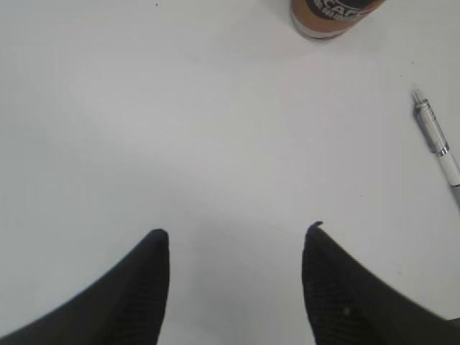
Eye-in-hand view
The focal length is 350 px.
Operator: What planar move lines the claw up with the coffee bottle @ (318, 18), no forward motion? Answer in cm. Round it. Number only. Positive means right and down.
Robot: +6, -8
Operator: Hey, is the pen @ (424, 114) within 40 cm of your fingertips right now? (yes/no)
Robot: yes
Operator: Along the approach vector, what's the offset from the TCP to the coffee bottle @ (318, 18)? Answer in cm. Round it. Number only.
Robot: 19
